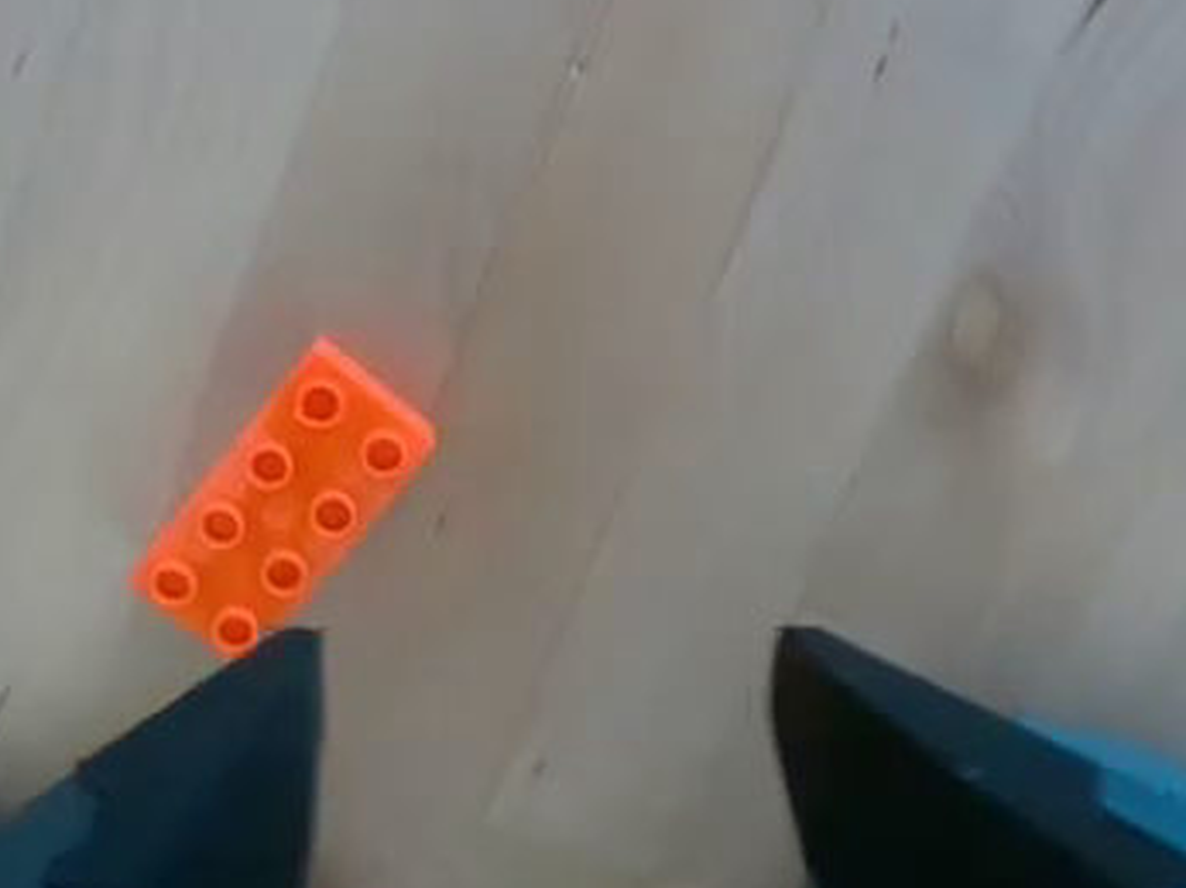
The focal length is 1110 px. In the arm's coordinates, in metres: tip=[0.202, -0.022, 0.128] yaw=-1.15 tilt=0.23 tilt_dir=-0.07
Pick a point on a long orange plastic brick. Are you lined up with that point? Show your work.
Long orange plastic brick: pixel (293, 495)
Going straight down, the gripper lands at: (410, 482)
Error right in the image ≈ -0.026 m
Error up in the image ≈ 0.001 m
Image right, in the arm's axes = (cos(yaw), sin(yaw)) = (cos(-1.15), sin(-1.15)) = (0.408, -0.913)
Image up, in the arm's axes = (-sin(yaw), cos(yaw)) = (0.913, 0.408)
Move = error right × image right + error up × image up = -0.026 × (0.408, -0.913) + 0.001 × (0.913, 0.408) = (-0.010, 0.024) m
New position = tip + move = (0.202, -0.022) + (-0.010, 0.024) = (0.192, 0.002) m
Length of the move = √((-0.010)² + 0.024²) = 0.026 m
Lined up (within 0.02 m)? 0.026 ≥ 0.02, so no
